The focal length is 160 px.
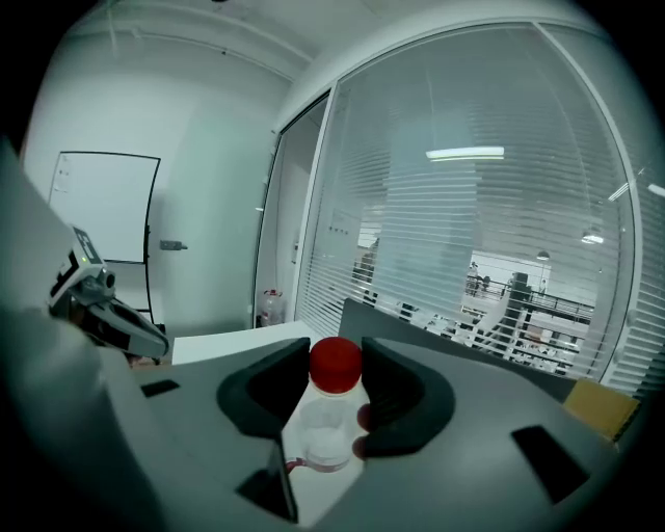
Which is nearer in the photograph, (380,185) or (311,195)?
(380,185)

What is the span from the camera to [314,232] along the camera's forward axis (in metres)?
0.856

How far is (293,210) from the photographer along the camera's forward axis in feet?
6.635

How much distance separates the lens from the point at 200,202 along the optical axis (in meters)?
1.064

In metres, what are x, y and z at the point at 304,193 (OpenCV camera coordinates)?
(-0.412, -0.963, 2.101)

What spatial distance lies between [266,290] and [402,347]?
6.693 feet

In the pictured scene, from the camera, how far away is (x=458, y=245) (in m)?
0.381

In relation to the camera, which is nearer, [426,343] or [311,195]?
[426,343]

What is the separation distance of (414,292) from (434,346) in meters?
0.180

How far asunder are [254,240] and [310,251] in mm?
968

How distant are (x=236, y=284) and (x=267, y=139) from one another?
5.162 feet

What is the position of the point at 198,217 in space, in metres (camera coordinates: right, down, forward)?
(-1.171, -0.381, 1.085)

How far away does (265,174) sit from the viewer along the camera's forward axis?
4.765 ft

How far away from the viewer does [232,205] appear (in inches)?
50.44

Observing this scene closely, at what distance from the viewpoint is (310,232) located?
84.9 centimetres

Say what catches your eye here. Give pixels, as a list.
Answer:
- red-capped bottle (328, 424)

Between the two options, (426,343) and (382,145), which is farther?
(382,145)

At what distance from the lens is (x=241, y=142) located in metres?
1.187
